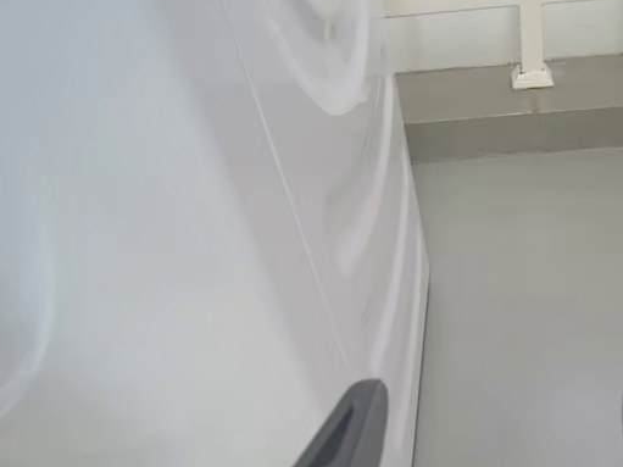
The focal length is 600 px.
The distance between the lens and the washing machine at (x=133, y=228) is 26.9 centimeters.
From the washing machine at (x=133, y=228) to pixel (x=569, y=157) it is 82.6 centimeters.
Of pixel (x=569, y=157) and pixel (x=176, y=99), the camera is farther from pixel (x=569, y=157).
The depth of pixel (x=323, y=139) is 36.4 centimeters.
